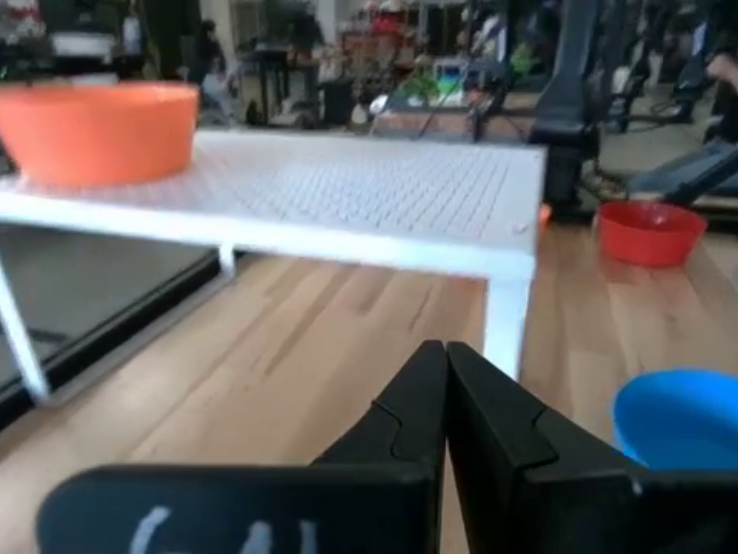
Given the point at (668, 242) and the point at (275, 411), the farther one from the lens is the point at (668, 242).
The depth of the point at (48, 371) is 39 centimeters.
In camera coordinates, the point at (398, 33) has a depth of 380 centimeters.
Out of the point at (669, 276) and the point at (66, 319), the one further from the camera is the point at (66, 319).
